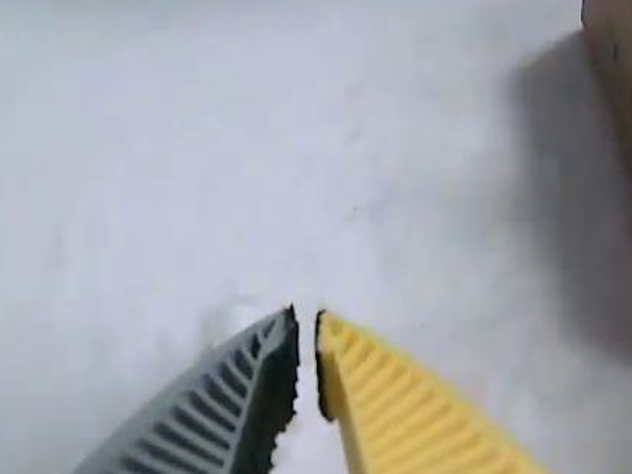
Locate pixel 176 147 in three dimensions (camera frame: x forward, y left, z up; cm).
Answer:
(25.7, 5.3, 3.4)

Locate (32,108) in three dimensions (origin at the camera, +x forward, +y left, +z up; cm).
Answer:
(28.3, 11.7, 5.3)

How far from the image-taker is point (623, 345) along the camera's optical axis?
0.599 ft

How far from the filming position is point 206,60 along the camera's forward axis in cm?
28.2

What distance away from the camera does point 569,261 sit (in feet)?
0.655

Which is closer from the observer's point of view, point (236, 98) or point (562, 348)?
point (562, 348)

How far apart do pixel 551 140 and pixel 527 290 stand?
0.059m

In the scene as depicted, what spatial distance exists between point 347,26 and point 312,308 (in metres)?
0.132

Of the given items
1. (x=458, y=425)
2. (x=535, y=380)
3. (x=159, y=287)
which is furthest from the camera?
(x=159, y=287)

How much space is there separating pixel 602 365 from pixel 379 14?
17.0cm

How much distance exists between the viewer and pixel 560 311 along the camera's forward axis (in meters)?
0.191

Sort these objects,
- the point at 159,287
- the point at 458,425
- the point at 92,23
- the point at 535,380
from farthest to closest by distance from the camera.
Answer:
the point at 92,23, the point at 159,287, the point at 535,380, the point at 458,425

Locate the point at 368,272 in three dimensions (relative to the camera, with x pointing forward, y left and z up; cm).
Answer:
(21.0, -1.6, -1.1)

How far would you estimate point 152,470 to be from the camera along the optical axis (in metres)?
0.090

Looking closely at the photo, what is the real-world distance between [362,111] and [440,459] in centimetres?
17.4

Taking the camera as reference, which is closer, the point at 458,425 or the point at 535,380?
the point at 458,425

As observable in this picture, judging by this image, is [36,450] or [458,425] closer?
[458,425]

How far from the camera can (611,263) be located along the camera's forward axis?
0.197 m

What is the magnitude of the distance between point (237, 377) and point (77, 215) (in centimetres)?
15.8

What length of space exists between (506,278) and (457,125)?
0.064m

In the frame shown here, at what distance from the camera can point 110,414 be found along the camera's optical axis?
200 millimetres

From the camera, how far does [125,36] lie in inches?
11.84

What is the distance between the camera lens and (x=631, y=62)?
0.205 meters
